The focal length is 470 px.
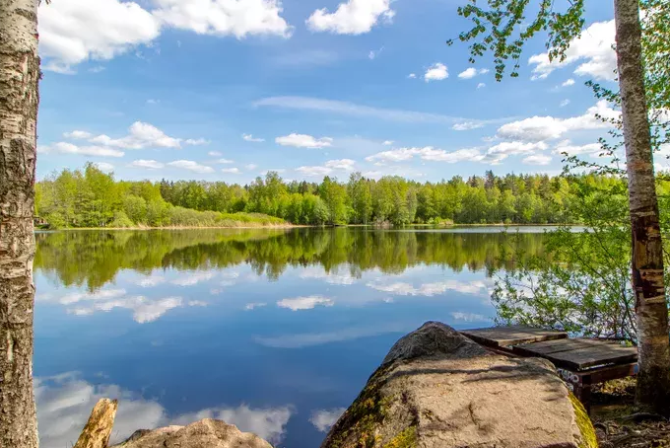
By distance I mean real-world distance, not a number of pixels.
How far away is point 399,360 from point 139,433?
3.33 m

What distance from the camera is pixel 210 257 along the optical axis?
35.2m

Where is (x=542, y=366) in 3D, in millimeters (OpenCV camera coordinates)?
(2241, 1539, 4855)

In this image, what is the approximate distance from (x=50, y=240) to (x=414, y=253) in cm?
4063

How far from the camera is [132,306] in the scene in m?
17.3

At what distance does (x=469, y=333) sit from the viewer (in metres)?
7.83

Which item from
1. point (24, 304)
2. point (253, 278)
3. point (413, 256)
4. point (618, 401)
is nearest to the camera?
point (24, 304)

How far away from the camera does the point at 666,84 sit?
764 cm

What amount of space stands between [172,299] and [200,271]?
26.8ft

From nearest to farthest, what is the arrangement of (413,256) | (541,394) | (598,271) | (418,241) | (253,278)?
(541,394)
(598,271)
(253,278)
(413,256)
(418,241)

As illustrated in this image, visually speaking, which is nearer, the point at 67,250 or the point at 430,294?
the point at 430,294

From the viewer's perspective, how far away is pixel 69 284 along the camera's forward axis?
21.8 meters

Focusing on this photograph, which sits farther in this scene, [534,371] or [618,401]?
[618,401]

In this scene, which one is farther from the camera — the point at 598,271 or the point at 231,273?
the point at 231,273

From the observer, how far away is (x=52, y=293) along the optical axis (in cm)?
1959

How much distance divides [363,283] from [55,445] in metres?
16.5

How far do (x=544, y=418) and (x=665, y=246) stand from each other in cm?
571

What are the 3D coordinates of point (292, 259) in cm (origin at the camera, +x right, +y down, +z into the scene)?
(-296, 259, 3409)

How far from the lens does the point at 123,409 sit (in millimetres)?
8269

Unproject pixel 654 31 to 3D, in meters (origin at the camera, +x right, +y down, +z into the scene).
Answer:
(5.53, -3.31, 7.86)

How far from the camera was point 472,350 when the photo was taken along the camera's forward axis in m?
5.35

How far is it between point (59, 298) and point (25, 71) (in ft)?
60.2

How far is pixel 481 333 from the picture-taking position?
766 cm
